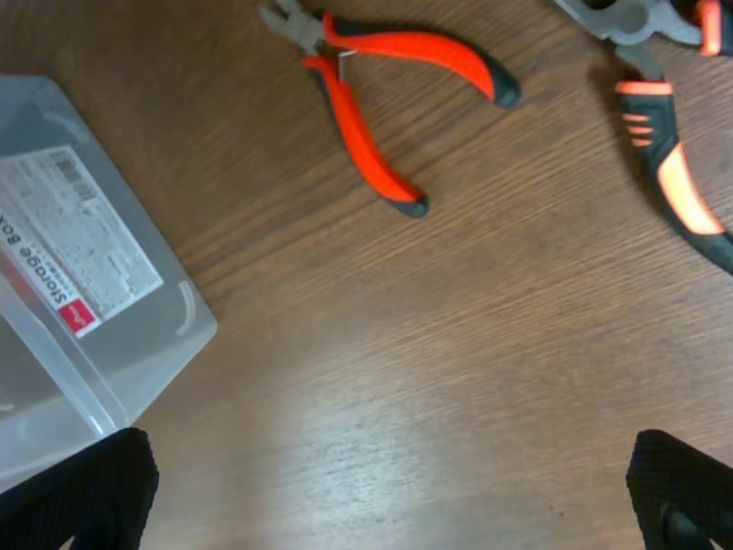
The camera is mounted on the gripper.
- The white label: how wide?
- 0.081 meters
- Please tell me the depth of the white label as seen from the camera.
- 0.216 meters
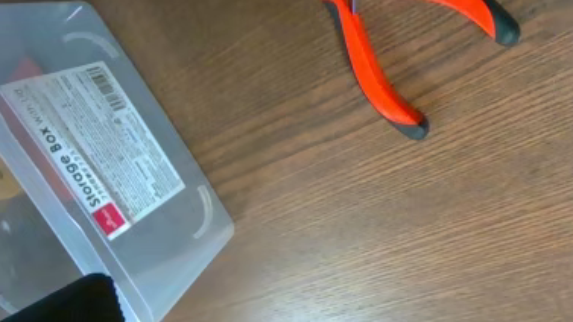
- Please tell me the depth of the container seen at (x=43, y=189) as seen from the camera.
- 0.207 meters
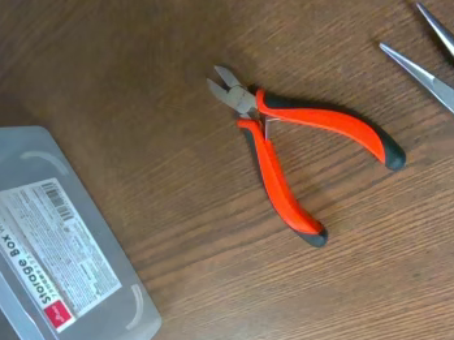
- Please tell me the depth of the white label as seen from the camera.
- 0.241 meters
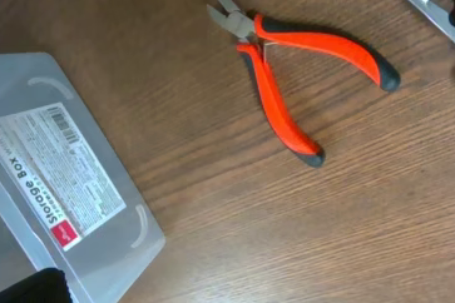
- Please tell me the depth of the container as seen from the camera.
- 0.207 meters
